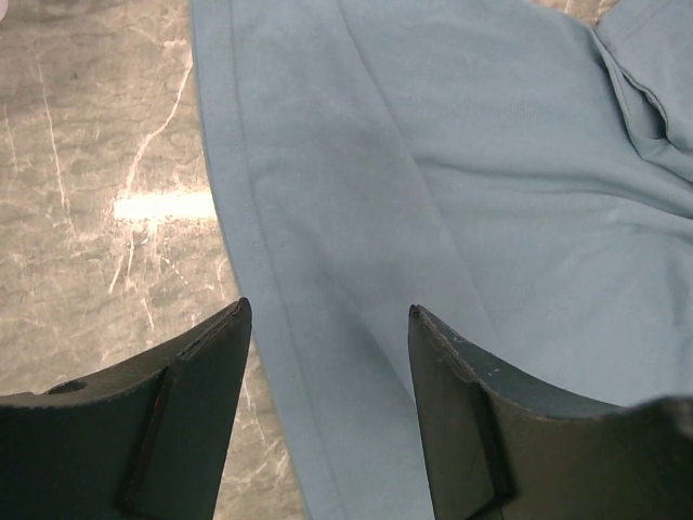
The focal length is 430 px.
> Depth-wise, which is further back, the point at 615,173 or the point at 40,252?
the point at 615,173
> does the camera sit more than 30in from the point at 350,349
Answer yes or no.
no
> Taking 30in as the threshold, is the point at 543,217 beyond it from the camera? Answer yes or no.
no
